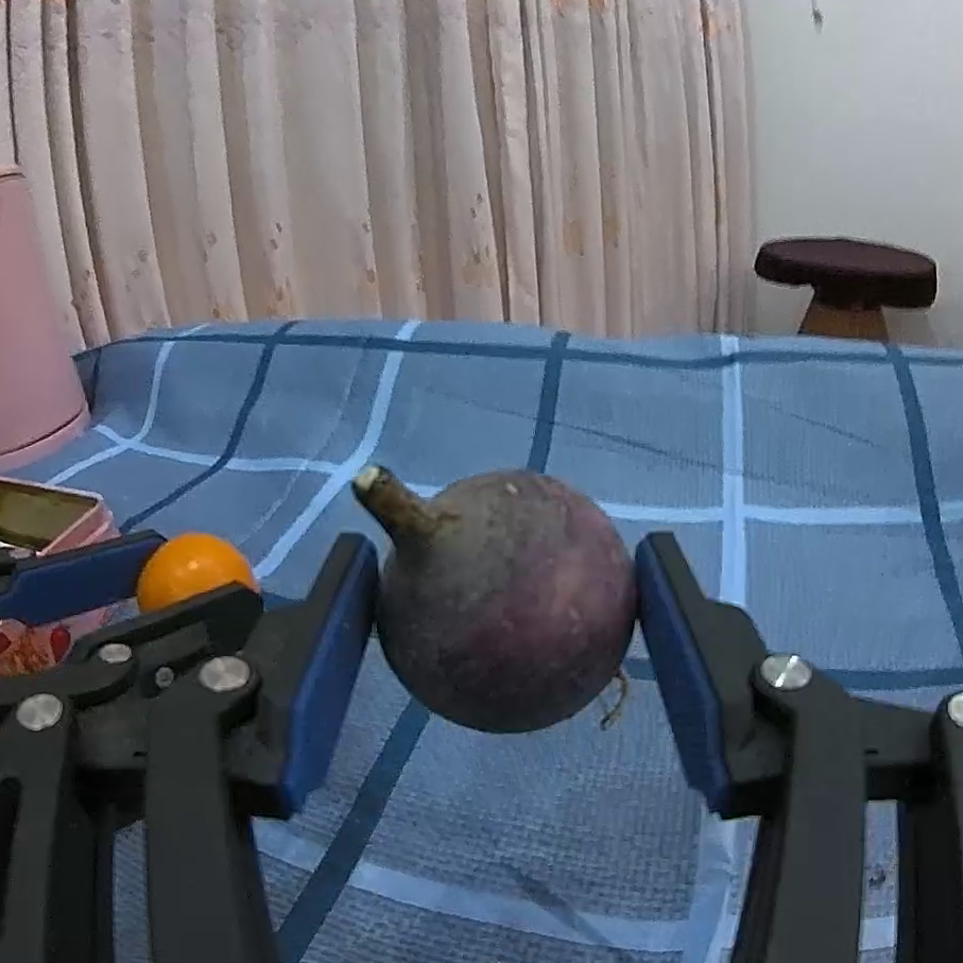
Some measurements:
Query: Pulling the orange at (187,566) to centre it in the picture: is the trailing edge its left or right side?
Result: left
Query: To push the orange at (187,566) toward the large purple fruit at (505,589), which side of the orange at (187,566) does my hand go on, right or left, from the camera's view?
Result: left
